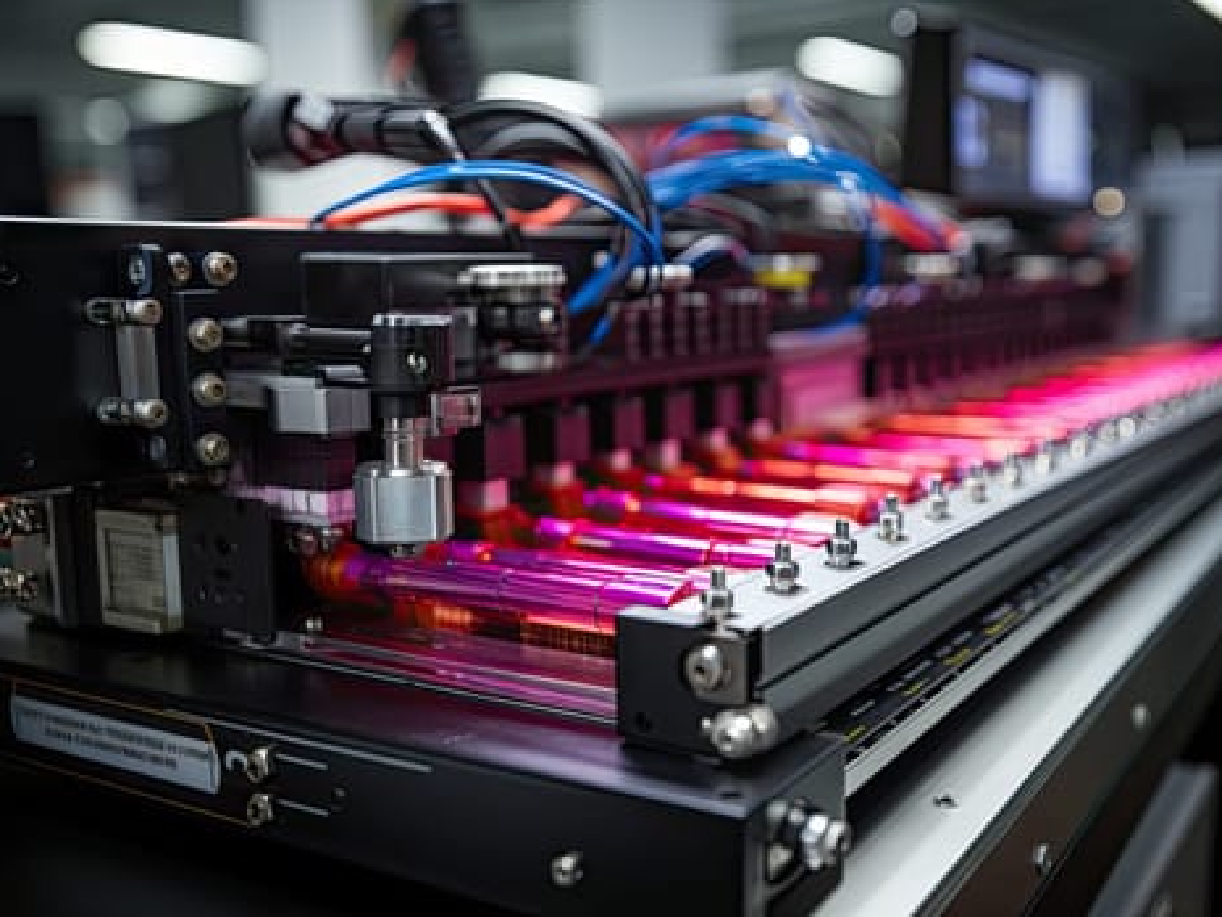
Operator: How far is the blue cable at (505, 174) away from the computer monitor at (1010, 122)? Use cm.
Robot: 118.5 centimeters
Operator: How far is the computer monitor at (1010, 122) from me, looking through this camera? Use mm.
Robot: 2072 millimeters
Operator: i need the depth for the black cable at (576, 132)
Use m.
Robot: 1.085 meters
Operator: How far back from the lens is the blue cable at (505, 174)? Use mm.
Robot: 1026 millimeters
